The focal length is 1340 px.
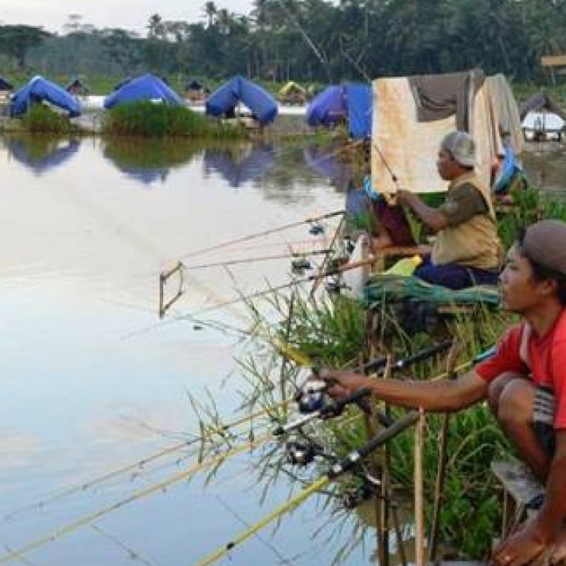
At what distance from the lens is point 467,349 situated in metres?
5.95

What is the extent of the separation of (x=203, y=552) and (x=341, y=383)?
1396 millimetres

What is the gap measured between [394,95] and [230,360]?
2790 mm

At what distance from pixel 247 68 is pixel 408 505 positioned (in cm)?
7035

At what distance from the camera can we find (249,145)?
1243 inches

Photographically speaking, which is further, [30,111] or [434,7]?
[434,7]

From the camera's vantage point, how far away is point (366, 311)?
6783 millimetres

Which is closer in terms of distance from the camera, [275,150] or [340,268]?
[340,268]

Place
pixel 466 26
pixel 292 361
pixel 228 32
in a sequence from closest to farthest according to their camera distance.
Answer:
1. pixel 292 361
2. pixel 466 26
3. pixel 228 32

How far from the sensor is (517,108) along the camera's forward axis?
43.5 ft

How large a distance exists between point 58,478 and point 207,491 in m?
0.61

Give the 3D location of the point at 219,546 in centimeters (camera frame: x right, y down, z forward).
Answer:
(-23, 96, 487)

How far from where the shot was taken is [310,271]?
34.6 feet

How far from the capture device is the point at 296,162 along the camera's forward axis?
2613 cm

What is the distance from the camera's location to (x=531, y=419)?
132 inches

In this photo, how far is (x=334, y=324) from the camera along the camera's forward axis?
715cm

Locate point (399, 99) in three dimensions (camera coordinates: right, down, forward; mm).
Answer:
(823, -1303, 9494)

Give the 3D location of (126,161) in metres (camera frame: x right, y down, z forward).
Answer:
(-2.87, -2.22, 24.52)

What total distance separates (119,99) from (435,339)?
2967 centimetres

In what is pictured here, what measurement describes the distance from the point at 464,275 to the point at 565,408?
3652 millimetres

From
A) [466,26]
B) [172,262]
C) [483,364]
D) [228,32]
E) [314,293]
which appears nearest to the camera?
[483,364]

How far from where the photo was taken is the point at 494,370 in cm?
368

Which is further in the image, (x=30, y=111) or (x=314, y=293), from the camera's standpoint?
(x=30, y=111)
